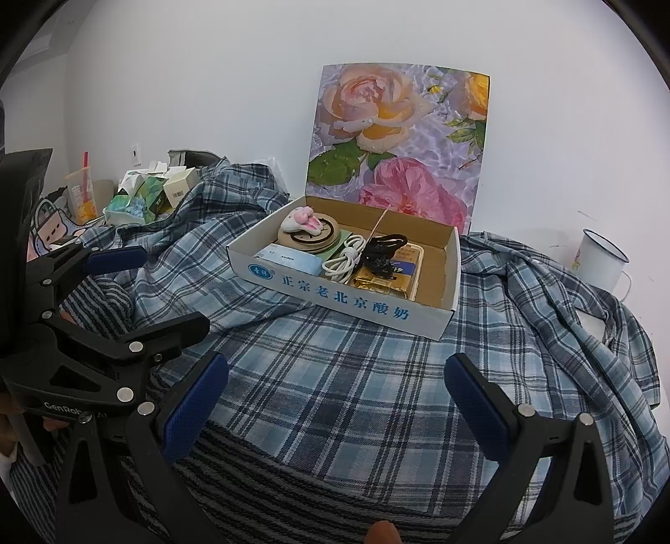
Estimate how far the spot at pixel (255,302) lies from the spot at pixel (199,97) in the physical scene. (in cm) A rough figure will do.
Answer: about 66 cm
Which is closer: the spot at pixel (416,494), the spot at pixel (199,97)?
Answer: the spot at pixel (416,494)
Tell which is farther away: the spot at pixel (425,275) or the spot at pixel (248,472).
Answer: the spot at pixel (425,275)
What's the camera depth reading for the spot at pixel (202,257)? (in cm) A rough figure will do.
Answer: about 31 cm
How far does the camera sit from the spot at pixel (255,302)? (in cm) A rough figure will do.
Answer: about 24 cm
